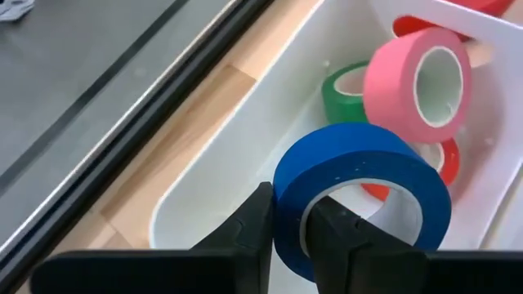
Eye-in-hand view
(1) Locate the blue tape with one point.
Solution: (x=359, y=192)
